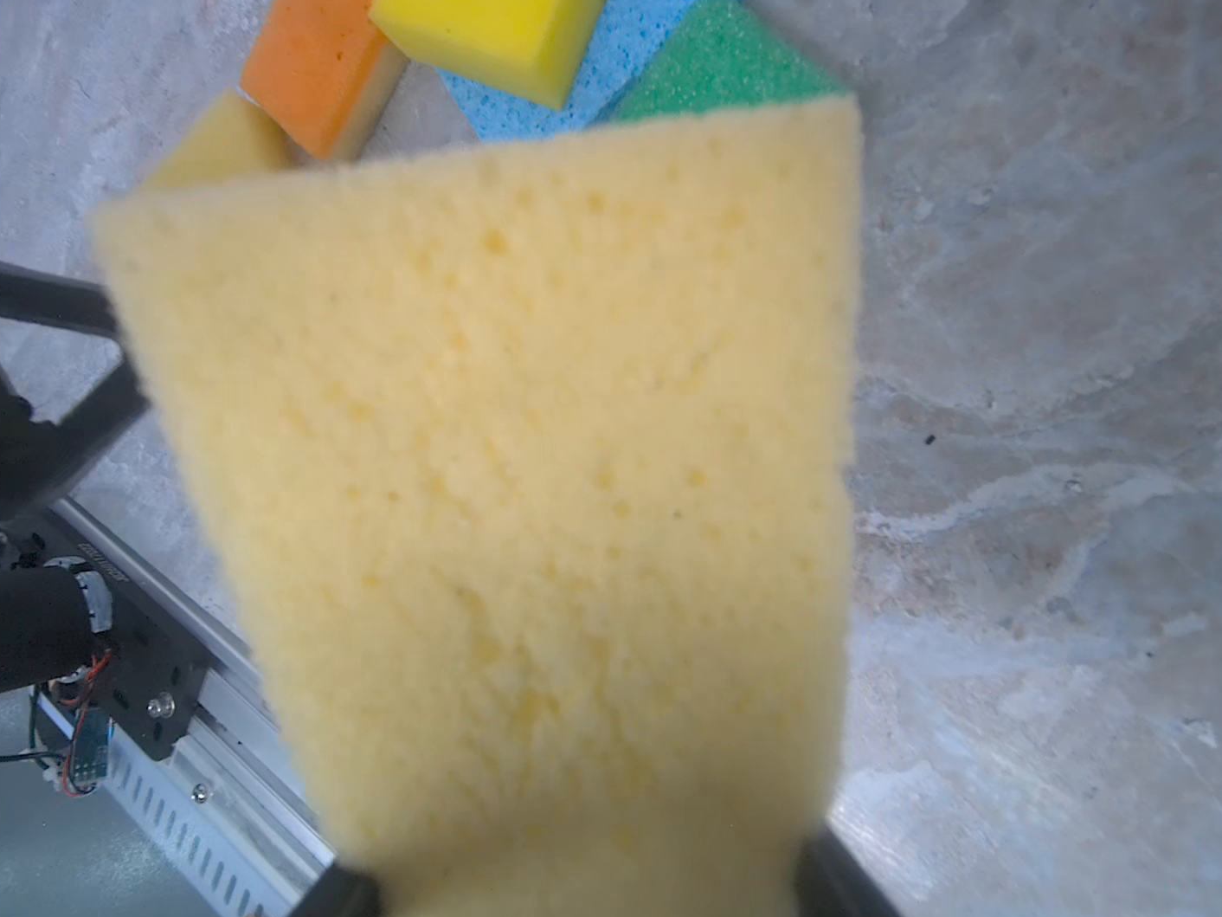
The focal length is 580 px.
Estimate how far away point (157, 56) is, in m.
0.34
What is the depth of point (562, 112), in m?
0.23
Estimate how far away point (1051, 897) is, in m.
0.19
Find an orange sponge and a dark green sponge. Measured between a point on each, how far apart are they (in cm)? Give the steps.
Orange sponge: at (323, 67), depth ≈ 26.5 cm
Dark green sponge: at (721, 64), depth ≈ 20.1 cm
Gap in the image plane ≈ 17.2 cm
Depth gap = 26.5 - 20.1 = 6.4 cm
Straight-line distance = sqrt(gap in the image plane^2 + depth gap^2) = sqrt(17.2^2 + 6.4^2) = 18.4 cm
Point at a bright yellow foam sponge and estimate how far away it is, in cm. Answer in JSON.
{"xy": [496, 24], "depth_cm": 21.1}
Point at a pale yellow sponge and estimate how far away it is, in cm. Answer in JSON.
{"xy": [496, 367], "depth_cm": 5.5}
